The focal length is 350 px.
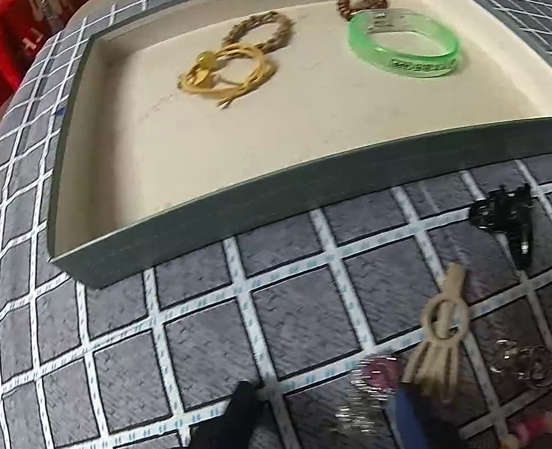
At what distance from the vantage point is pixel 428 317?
12.3 centimetres

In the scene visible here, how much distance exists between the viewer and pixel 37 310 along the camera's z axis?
15.4 centimetres

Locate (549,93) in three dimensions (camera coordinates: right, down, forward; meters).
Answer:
(0.175, -0.102, 0.172)

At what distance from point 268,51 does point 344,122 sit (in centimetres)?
8.8

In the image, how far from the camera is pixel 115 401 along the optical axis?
0.124 meters

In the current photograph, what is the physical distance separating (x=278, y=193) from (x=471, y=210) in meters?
0.089

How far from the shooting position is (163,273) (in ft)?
0.492

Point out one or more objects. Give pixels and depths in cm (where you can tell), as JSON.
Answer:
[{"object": "green bangle", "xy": [405, 46]}, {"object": "grey tray", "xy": [323, 180], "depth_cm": 13.6}, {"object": "yellow cord bracelet", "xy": [226, 72]}, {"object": "pink jewelled clip", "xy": [371, 393], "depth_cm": 11.4}]

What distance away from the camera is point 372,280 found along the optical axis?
13.6 cm

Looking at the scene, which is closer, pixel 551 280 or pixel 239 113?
pixel 551 280

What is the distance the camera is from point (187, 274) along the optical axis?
148mm

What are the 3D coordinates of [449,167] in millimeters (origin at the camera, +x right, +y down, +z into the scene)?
(81, -31, 153)

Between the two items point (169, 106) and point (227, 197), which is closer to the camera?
point (227, 197)

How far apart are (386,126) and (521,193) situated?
0.250 ft

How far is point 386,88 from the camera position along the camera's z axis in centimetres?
18.9

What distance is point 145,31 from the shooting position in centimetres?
24.4

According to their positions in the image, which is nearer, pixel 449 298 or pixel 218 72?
pixel 449 298

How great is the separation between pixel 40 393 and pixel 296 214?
0.507ft
